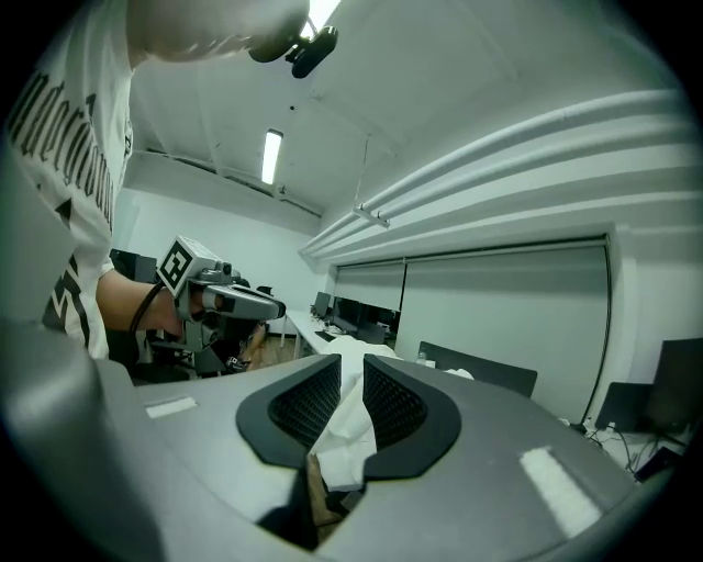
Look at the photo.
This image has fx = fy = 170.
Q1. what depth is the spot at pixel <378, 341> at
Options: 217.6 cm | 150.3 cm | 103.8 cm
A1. 150.3 cm

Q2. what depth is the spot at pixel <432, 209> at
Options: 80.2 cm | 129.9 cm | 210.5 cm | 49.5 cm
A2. 129.9 cm

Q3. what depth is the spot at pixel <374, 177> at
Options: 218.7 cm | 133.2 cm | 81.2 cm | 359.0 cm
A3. 218.7 cm

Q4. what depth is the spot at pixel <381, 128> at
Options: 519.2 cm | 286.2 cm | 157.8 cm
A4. 157.8 cm

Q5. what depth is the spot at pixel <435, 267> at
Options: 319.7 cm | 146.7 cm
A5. 146.7 cm

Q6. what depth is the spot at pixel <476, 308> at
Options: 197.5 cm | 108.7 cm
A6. 108.7 cm

